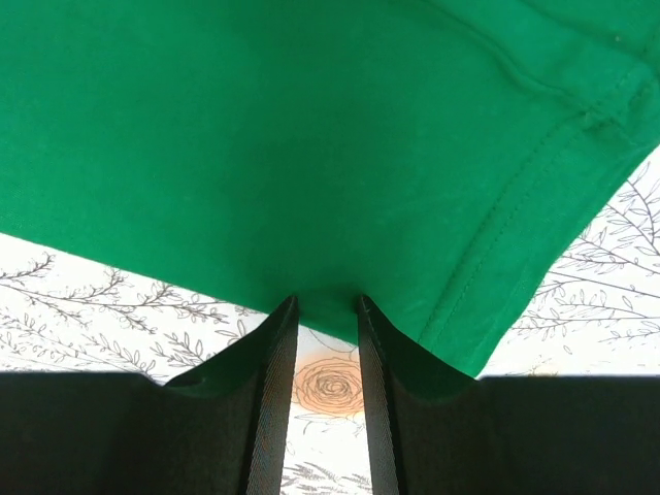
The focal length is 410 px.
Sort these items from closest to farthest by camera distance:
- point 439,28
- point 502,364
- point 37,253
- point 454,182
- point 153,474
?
point 153,474 → point 439,28 → point 454,182 → point 37,253 → point 502,364

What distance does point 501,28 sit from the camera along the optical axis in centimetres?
9.8

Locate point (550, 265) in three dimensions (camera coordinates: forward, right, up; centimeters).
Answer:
(13.7, 7.5, -0.5)

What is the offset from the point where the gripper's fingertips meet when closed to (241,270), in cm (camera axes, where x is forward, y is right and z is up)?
(-0.4, -3.0, 1.2)

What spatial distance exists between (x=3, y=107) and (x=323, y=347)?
131 mm

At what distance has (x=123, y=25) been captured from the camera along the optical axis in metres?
0.10

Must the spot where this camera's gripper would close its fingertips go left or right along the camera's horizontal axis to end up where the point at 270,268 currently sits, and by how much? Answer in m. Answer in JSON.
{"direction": "left", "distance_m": 0.020}

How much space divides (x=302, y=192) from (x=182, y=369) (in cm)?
10.5

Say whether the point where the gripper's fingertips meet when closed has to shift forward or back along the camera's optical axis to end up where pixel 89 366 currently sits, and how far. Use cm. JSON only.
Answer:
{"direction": "forward", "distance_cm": 3.1}

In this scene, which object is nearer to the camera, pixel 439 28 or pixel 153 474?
pixel 153 474

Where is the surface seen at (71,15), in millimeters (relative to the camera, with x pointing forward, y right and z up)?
(100, -65, 59)

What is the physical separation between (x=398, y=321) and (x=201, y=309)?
0.250 feet

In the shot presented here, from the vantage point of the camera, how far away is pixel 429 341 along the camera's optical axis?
15.9 centimetres

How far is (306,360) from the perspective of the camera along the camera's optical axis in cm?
17.1

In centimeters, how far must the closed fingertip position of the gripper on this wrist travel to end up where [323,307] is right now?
0.4

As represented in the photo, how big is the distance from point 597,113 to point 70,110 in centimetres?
14.7

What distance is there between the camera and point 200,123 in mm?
116

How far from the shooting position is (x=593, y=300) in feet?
0.48

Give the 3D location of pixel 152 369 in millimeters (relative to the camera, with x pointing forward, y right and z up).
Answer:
(180, -80, -53)

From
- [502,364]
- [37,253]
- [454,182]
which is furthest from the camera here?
[502,364]

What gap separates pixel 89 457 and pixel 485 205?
0.12m

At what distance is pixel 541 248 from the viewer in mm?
132

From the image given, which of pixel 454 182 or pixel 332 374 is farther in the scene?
pixel 332 374

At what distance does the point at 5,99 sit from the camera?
11.2cm

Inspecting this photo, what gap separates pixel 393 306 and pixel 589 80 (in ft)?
0.30

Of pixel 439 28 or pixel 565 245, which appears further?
pixel 565 245

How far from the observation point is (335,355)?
169 mm
